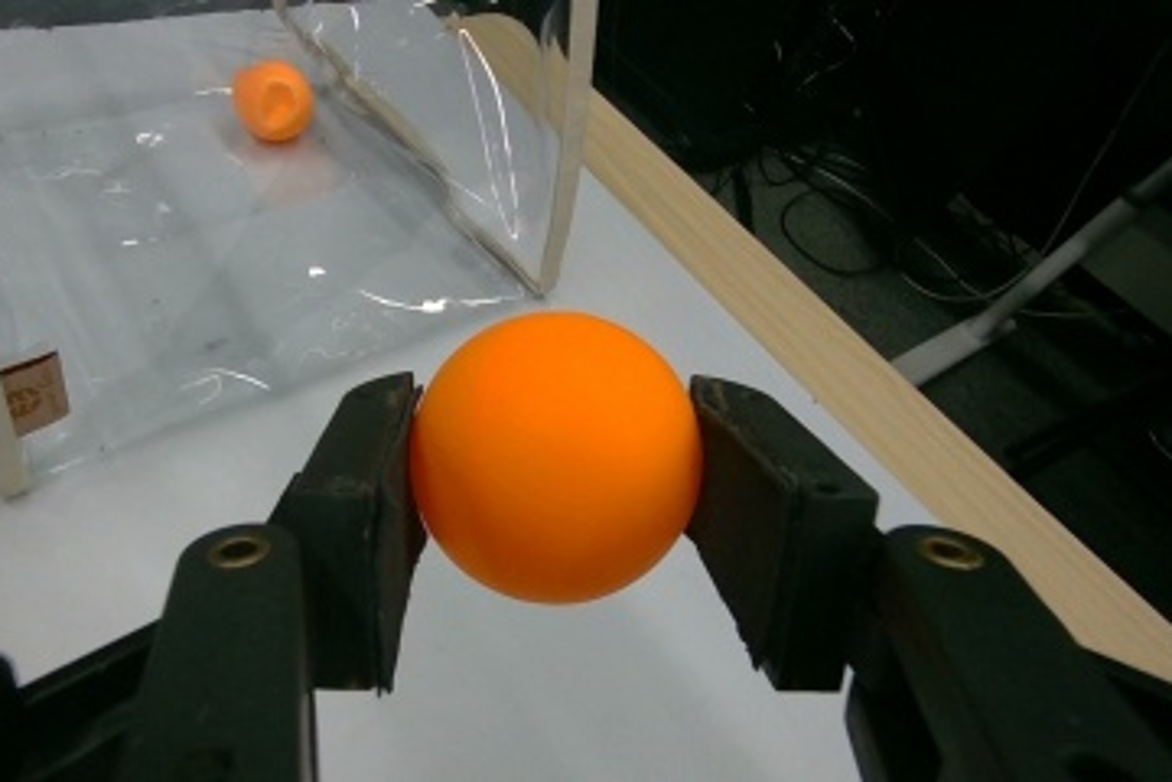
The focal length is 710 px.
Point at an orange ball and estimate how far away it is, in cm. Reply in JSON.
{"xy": [271, 89], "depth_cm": 36.6}
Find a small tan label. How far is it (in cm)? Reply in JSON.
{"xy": [30, 379], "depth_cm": 21.5}
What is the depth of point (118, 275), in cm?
31.1
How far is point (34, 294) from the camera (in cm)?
29.5
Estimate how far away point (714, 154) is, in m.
1.592
